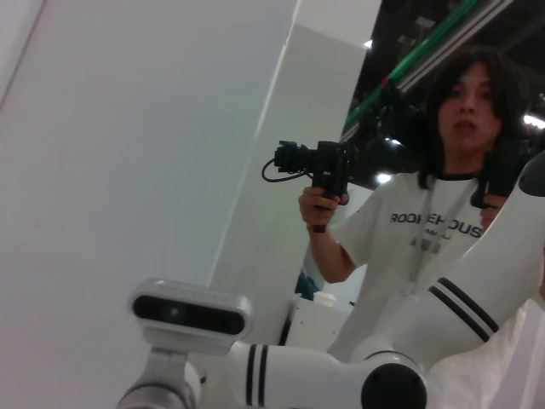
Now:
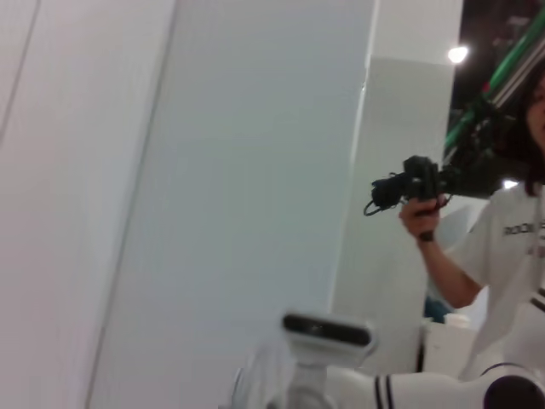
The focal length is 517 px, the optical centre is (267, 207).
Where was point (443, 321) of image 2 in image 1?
[312, 298]
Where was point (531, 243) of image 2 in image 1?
[416, 234]
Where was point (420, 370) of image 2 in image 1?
[283, 343]
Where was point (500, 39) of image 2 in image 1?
[405, 37]
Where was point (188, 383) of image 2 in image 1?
[32, 341]
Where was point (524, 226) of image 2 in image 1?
[411, 216]
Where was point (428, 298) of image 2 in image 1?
[302, 275]
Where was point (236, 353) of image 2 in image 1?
[96, 312]
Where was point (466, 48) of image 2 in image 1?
[373, 40]
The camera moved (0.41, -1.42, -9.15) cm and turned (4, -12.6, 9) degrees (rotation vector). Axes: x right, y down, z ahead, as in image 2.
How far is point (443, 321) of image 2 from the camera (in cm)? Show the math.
Match in image 1: (312, 298)
Lens distortion: small
With the camera's turn undone = (312, 298) rotated by (-4, 12.6, -9) degrees = (450, 323)
Disparity in x = 450 - 443 = 7 px, too small to triangulate
Depth ≈ 198.0 cm
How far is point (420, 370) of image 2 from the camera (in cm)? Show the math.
Match in image 1: (283, 343)
Lens distortion: small
With the camera's turn undone = (283, 343) rotated by (-4, 12.6, -9) degrees = (426, 374)
Disparity in x = 426 - 420 = 6 px, too small to triangulate
Depth ≈ 186.3 cm
